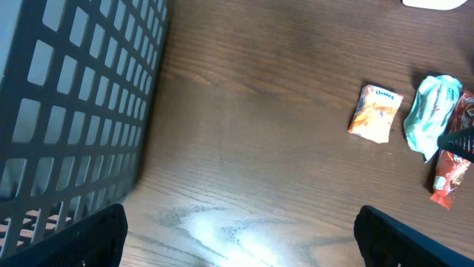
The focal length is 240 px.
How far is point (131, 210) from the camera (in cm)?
37.3
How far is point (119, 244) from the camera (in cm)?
9.7
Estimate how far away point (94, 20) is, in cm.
18.5
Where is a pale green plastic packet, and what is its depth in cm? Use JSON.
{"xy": [425, 123], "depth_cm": 33.8}
